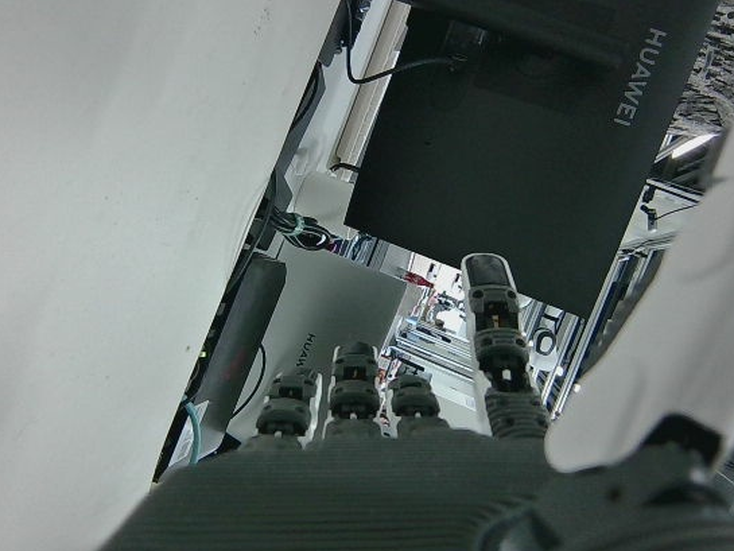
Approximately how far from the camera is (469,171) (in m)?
0.723

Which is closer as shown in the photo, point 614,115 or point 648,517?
point 648,517

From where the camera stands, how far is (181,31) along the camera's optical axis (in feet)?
1.068

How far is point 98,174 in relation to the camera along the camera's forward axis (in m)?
0.306

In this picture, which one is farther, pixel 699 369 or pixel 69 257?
pixel 69 257

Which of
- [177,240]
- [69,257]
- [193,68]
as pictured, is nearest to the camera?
[69,257]

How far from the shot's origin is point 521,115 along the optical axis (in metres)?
0.700

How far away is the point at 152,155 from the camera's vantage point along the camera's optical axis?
1.137ft

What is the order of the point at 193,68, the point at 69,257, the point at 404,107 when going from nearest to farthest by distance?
1. the point at 69,257
2. the point at 193,68
3. the point at 404,107

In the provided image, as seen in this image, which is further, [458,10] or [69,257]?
[458,10]

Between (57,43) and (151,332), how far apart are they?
231 mm

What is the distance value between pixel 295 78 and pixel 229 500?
46.2 centimetres

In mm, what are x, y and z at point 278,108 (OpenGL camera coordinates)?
(-71, 133, -496)

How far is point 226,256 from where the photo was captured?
51.6 cm

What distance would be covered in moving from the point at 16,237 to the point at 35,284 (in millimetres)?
32

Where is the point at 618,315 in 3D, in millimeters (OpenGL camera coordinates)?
(33, -5, -83)

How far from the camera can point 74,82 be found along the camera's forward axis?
264 millimetres

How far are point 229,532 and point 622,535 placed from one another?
49mm

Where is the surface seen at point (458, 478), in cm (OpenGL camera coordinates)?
(1.3, -2.9, -8.8)

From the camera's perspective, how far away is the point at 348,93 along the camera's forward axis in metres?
0.983

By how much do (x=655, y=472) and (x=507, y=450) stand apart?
2.4cm

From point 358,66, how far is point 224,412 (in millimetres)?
571

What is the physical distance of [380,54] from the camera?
108.3cm
